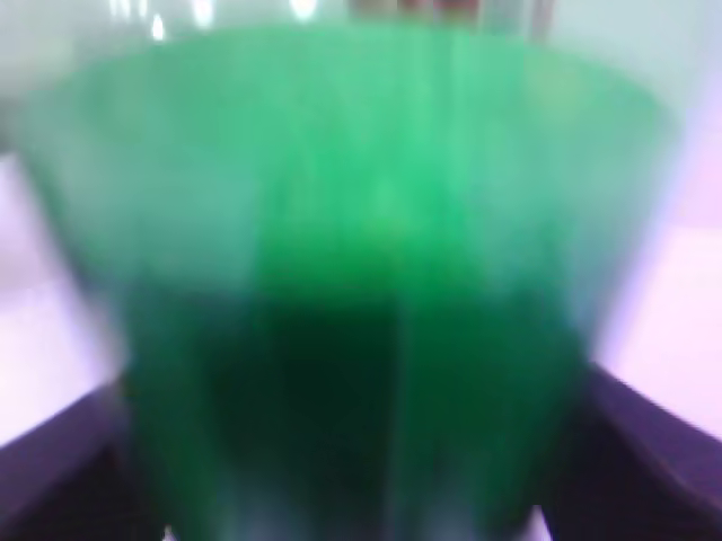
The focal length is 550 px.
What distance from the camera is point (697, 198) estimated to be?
27.3 centimetres

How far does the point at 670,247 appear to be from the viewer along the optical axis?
25.9 cm

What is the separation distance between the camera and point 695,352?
0.206 m
